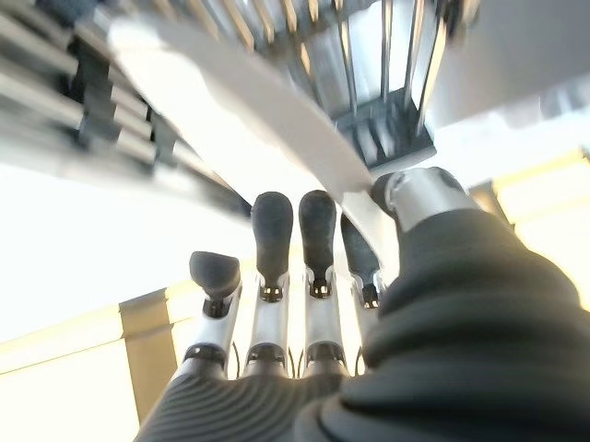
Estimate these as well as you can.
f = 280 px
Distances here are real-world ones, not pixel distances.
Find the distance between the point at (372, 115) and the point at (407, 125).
about 3.4 cm

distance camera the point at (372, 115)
about 27.1 cm

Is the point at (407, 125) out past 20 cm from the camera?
yes

